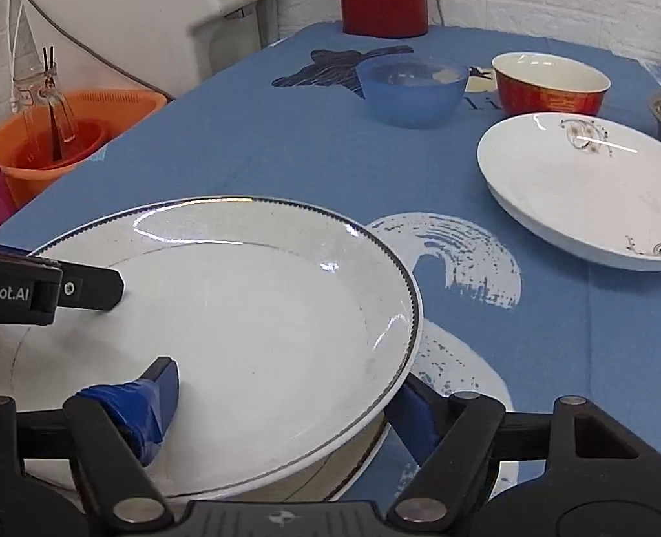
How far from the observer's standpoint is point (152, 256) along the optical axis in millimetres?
194

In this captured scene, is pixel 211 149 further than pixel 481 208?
Yes

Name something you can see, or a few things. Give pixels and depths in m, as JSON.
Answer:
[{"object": "floral white plate", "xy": [601, 193], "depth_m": 0.305}]

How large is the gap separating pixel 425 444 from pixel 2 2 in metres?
1.09

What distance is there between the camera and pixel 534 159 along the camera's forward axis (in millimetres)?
330

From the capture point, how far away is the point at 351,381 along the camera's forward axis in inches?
5.68

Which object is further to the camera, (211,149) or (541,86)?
(211,149)

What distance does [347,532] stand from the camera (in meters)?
0.05

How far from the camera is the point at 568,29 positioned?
64.5cm

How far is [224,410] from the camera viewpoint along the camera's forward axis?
0.471 ft

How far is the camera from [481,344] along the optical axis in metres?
0.22

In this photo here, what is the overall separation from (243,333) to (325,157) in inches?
9.16

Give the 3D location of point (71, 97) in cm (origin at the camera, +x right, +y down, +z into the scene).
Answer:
(-48.6, -32.4, 77.8)

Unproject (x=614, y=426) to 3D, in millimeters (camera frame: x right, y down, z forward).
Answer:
(55, 30, 77)

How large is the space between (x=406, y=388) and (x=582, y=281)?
0.18 meters

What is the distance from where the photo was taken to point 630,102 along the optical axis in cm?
45.3

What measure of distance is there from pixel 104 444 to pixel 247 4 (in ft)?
2.50

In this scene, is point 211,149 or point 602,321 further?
point 211,149
